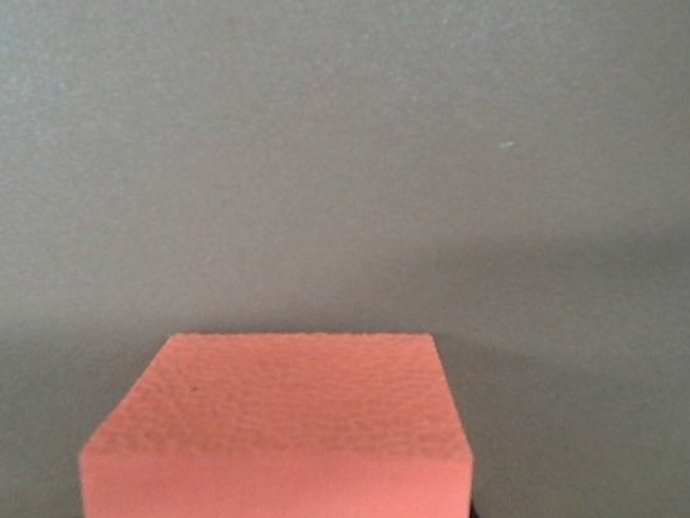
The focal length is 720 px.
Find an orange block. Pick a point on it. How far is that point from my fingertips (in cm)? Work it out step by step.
Where the fingertips would meet: at (297, 508), depth ~ 16.4 cm
Orange block: at (276, 483), depth ~ 11.3 cm
Forward = object depth - fingertip depth = 11.3 - 16.4 = -5.1 cm
Right of the fingertips ~ 0.0 cm
Down from the fingertips ~ -2.3 cm
Total distance = sqrt(forward**2 + right**2 + down**2) = sqrt((-5.1)**2 + 0.0**2 + (-2.3)**2) = 5.6 cm
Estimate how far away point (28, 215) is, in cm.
15.9
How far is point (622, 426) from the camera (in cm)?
16.9
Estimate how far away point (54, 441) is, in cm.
16.4
